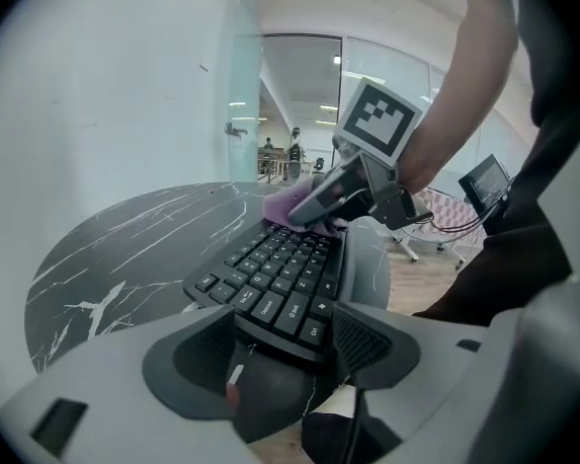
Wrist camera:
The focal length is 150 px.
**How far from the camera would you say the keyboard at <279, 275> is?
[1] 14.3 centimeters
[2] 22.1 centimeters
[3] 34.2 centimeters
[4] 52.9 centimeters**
1

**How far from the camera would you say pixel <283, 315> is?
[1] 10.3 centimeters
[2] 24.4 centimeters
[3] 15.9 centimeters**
1

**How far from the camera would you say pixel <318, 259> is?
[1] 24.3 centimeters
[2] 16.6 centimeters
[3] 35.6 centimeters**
2

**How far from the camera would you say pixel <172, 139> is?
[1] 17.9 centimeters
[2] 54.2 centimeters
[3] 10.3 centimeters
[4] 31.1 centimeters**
2

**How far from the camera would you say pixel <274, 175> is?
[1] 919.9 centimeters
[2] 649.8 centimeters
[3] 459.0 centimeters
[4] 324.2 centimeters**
4

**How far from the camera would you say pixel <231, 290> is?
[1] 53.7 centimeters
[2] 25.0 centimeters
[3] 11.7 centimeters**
3

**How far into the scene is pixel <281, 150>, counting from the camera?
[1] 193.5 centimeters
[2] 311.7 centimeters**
2

